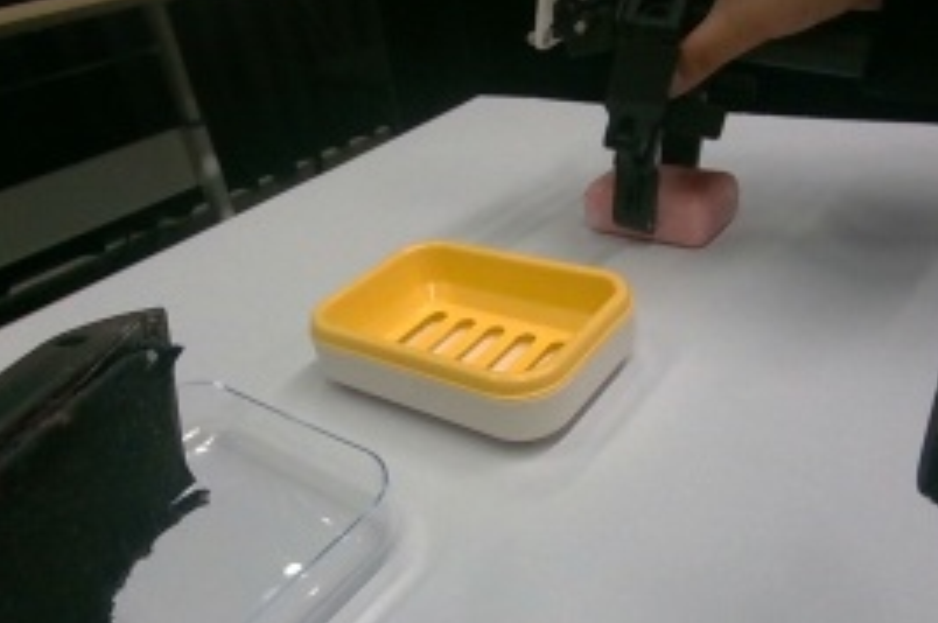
Input: Which way should the camera turn, left or right, for the pink rounded rectangular soap bar to leave the frame before whatever is at the centre of the current view does?
Output: left
Input: Seen through the back of a slide of this image, which side holds the pink rounded rectangular soap bar, left or right?
Output: left
